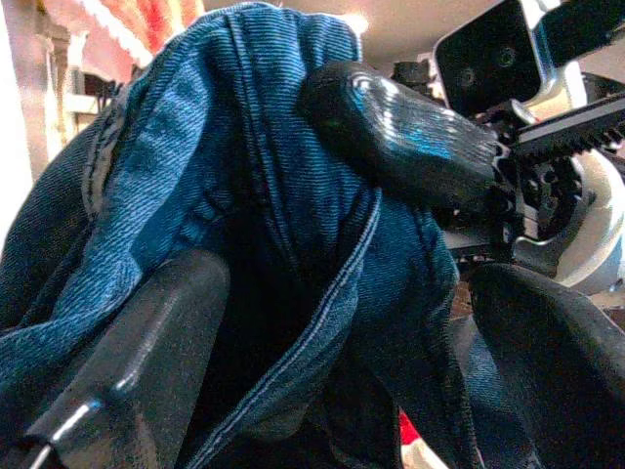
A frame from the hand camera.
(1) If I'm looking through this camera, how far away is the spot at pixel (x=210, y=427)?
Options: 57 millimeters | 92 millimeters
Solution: 92 millimeters
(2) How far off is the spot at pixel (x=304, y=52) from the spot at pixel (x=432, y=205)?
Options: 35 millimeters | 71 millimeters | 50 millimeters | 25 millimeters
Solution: 50 millimeters
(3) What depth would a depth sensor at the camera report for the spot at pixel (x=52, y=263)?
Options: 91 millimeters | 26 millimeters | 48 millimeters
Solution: 91 millimeters
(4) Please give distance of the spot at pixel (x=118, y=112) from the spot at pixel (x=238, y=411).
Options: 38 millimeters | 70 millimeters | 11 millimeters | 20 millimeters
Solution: 70 millimeters
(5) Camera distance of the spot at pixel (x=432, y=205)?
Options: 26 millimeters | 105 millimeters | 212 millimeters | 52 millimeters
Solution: 105 millimeters
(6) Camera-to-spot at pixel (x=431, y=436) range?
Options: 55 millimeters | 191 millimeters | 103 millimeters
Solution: 103 millimeters
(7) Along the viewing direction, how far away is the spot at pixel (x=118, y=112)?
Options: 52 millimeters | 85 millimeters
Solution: 85 millimeters
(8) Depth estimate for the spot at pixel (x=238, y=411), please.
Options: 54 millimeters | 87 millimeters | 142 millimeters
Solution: 87 millimeters
